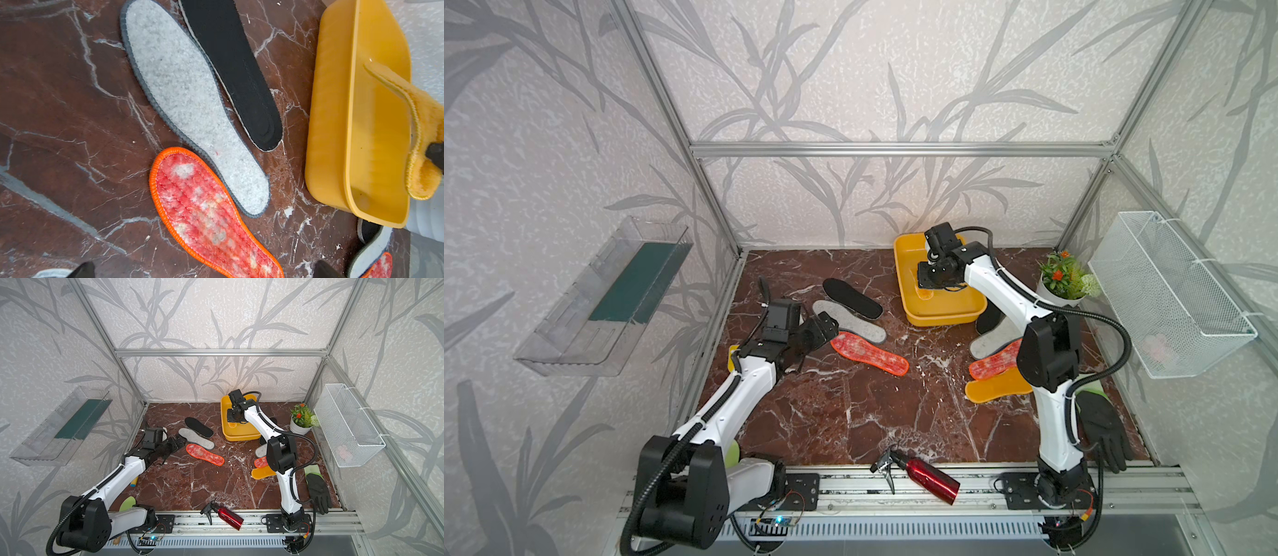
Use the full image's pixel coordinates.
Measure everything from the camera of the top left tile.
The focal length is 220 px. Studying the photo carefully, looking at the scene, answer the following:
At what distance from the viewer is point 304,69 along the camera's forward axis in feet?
1.23

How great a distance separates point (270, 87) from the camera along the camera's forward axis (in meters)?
0.32

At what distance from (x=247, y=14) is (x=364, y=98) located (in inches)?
13.61

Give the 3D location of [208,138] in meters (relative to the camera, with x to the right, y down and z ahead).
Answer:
(-0.015, 0.000, 0.236)

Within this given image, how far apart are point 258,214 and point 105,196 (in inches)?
7.16

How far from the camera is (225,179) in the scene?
247mm

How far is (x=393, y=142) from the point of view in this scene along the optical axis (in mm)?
460

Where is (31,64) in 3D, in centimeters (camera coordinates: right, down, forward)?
(-14.1, -5.1, 15.1)

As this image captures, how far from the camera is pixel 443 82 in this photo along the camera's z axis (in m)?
0.60

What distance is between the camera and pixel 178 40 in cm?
22.3

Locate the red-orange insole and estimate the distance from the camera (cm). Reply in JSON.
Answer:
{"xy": [215, 225], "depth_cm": 23.0}

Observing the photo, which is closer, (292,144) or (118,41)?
(118,41)

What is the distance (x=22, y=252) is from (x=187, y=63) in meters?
0.20

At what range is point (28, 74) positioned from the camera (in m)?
0.15

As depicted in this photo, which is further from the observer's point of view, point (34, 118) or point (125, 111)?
point (125, 111)

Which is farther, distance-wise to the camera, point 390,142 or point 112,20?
point 390,142

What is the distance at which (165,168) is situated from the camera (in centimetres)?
20.0

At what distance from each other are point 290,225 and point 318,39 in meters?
0.30
